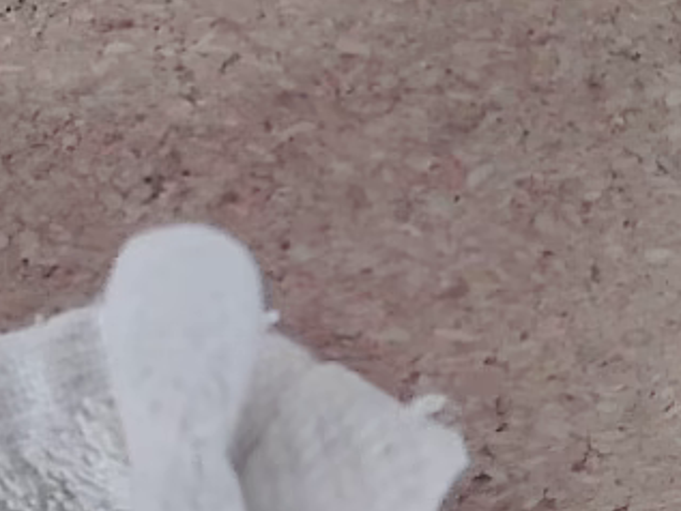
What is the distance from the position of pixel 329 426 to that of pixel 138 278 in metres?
0.020

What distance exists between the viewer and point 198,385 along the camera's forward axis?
95 mm

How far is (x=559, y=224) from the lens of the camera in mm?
99

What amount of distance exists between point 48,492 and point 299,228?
3.2 centimetres

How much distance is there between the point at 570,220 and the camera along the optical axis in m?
0.099

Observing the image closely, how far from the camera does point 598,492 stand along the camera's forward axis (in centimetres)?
10.1

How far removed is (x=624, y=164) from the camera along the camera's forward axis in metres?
0.098

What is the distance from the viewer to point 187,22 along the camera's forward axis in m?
0.099

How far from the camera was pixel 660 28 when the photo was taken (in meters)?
0.097

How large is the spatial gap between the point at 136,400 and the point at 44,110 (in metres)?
0.027

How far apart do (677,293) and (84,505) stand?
55 mm

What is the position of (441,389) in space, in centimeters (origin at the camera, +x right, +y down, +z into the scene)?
(0.9, 1.1, 10.1)

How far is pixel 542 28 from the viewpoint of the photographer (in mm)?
98

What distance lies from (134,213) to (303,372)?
20 millimetres

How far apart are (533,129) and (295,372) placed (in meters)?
0.029

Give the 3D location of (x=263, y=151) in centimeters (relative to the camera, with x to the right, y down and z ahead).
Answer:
(-0.6, -0.9, 10.0)

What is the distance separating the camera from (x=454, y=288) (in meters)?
0.100

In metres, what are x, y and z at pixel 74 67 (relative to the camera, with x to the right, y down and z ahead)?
(-0.023, -0.017, 0.100)
